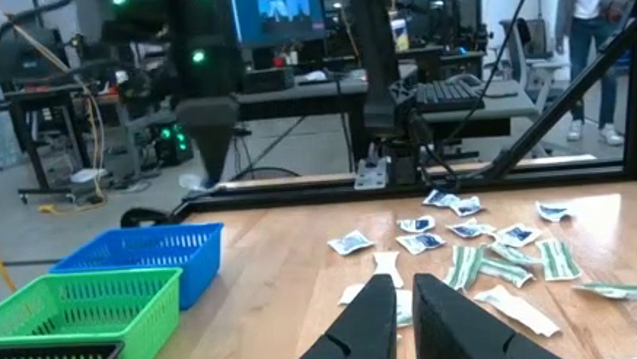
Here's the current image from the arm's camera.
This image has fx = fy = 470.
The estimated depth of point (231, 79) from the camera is 50 centimetres.
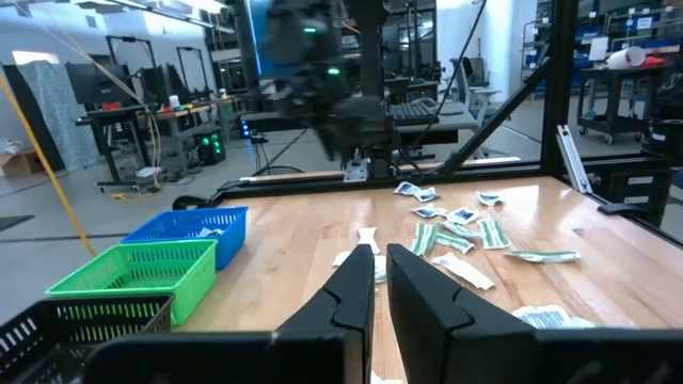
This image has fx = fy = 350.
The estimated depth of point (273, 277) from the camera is 46 centimetres.
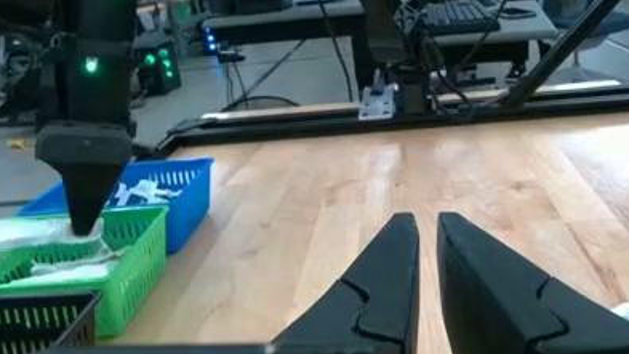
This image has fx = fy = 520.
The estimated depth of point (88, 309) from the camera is 35 centimetres.
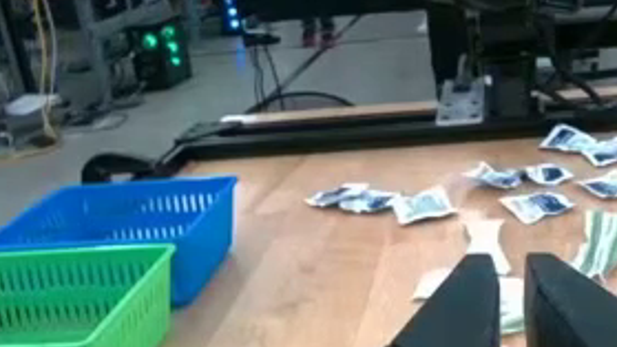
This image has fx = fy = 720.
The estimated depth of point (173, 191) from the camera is 59 centimetres.
